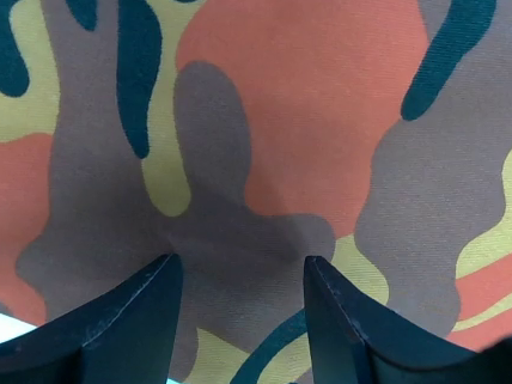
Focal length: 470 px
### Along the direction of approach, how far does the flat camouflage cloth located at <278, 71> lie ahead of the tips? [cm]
3.4 centimeters.

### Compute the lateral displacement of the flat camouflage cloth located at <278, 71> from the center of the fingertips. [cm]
Right 1.1 centimeters.

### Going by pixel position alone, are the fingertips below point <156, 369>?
No.

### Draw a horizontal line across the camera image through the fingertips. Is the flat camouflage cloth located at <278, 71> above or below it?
Above.

